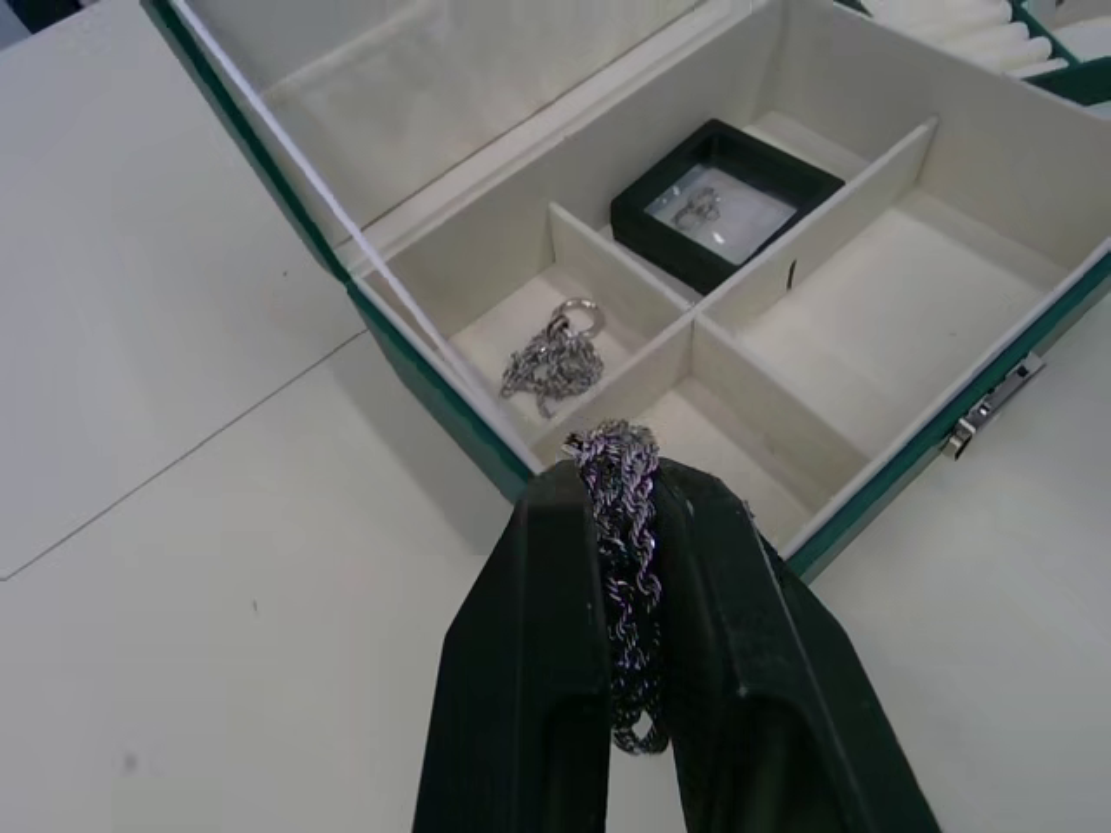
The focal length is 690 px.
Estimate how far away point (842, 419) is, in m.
0.241
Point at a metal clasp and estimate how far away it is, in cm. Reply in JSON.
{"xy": [985, 408], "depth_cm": 18.3}
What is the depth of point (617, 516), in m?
0.086
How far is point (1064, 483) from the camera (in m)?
0.222
